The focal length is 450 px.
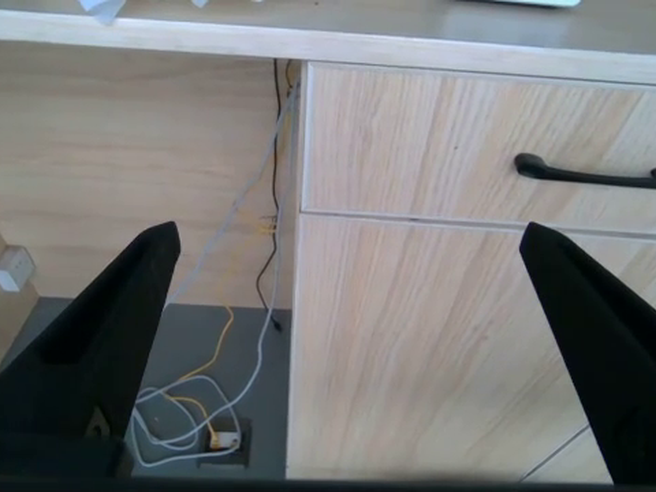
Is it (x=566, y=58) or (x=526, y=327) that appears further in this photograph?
(x=526, y=327)

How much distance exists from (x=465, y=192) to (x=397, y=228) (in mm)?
63

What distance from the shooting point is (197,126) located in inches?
34.66

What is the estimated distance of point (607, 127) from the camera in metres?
0.327

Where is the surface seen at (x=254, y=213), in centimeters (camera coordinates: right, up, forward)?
(-16.2, 6.8, 103.0)

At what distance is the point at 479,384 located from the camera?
58.8 centimetres

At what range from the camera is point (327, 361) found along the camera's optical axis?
0.554 m

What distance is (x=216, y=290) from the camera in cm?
122.6

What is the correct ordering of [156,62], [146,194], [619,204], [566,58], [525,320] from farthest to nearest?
[146,194] > [156,62] > [525,320] > [619,204] > [566,58]

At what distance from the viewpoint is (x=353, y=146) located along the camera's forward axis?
1.108 ft

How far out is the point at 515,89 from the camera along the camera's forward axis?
0.307 m

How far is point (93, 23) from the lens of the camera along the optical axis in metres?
0.280

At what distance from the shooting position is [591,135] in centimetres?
33.2

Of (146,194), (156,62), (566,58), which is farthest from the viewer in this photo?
(146,194)

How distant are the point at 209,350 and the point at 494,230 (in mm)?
937

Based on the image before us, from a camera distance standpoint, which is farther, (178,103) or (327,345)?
(178,103)

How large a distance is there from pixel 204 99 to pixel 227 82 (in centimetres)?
5.7

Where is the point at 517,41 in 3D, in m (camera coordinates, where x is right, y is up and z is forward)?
(0.119, 0.128, 0.294)

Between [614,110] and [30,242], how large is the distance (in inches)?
48.28

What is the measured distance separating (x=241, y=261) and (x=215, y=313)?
0.647 feet

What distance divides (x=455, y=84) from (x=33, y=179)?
0.985m

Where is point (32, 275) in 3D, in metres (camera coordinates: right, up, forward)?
(-0.775, -0.078, 1.196)

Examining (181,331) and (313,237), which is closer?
(313,237)
